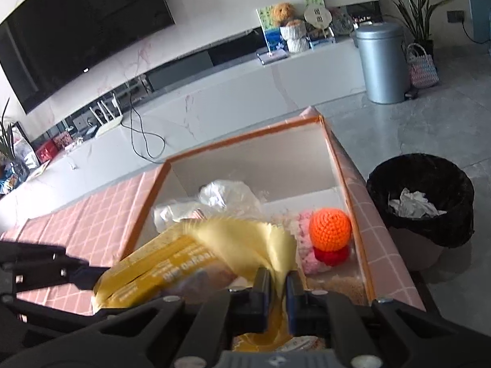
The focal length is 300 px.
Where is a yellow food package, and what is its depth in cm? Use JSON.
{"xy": [251, 244], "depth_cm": 14.2}
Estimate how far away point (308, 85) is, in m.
1.53
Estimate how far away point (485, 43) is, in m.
1.64
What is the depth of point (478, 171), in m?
0.90
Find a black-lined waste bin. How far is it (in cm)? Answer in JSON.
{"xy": [420, 192], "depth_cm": 71.7}
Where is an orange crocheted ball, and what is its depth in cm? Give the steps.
Position in the image: (330, 228)
Endpoints: (330, 208), (330, 251)
Apparent size = 251 − 208 = 43 px
Actual size ≈ 4.0 cm
Depth = focal length × actual size ÷ apparent size = 300 × 4.0 ÷ 43 = 27.9 cm
